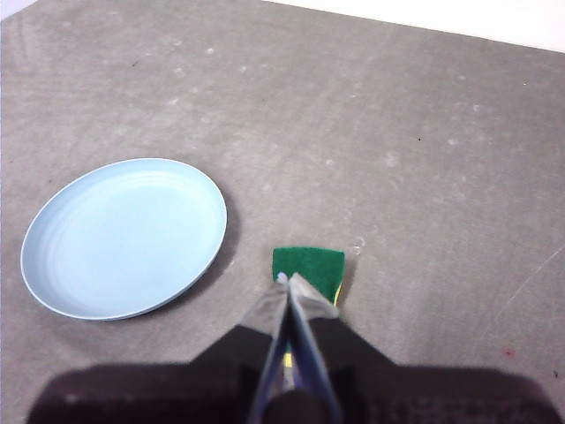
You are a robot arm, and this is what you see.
The spot at pixel (x=343, y=169) is how far from the camera (inches)? Digits only.
19.1
Camera distance of the sponge at pixel (x=308, y=269) (inches)? Digits only.
14.0
From where the camera stands, is the spot at pixel (x=312, y=251) or the spot at pixel (x=36, y=212) closer?
spot at pixel (x=312, y=251)
Measure how far the spot at pixel (x=296, y=200) and the sponge at pixel (x=308, y=269) are from each other. (in inches) Digits only.
4.7
